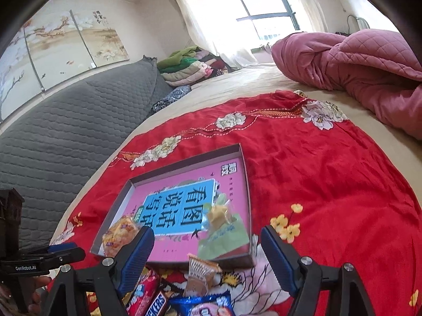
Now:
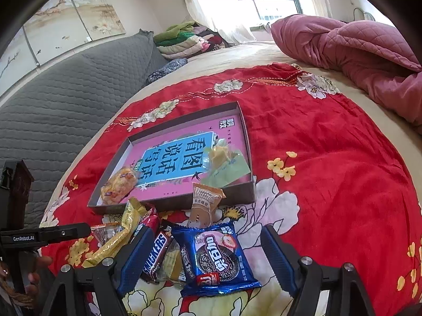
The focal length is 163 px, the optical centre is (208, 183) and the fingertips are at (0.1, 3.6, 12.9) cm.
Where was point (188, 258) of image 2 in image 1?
out of view
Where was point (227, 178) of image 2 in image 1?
[225, 246]
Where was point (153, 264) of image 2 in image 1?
out of view
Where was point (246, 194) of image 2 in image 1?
[245, 260]
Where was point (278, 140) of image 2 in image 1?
[283, 191]
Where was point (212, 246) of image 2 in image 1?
out of view
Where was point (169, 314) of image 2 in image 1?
out of view
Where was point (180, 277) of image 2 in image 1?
out of view
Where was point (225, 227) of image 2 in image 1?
[221, 298]
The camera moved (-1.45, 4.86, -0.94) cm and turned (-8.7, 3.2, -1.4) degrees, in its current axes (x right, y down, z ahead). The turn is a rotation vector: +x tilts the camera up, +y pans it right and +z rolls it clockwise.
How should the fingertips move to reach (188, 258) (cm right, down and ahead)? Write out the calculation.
In image 1: out of view, so can't triangulate
Estimated depth ≈ 13.2 cm
Right of the camera ≈ -1.7 cm
Down from the camera ≈ 6.5 cm
From the fingertips = (right, down, depth) - fingertips = (-1.7, 6.5, 13.2) - (0.1, 3.6, 12.9) = (-1.8, 2.9, 0.3) cm
Would the fingertips close on that exact spot? no
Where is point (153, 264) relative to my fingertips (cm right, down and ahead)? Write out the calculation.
In image 1: out of view, so can't triangulate
Estimated depth ≈ 16.3 cm
Right of the camera ≈ -6.3 cm
Down from the camera ≈ 9.2 cm
From the fingertips = (right, down, depth) - fingertips = (-6.3, 9.2, 16.3) - (0.1, 3.6, 12.9) = (-6.4, 5.6, 3.4) cm
Would the fingertips close on that exact spot? no
